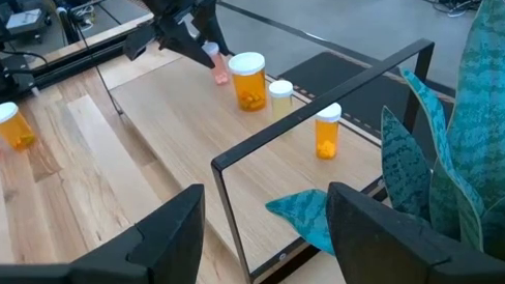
Distance of the potted plant at 480,160 from the gripper fingertips?
16.7 centimetres
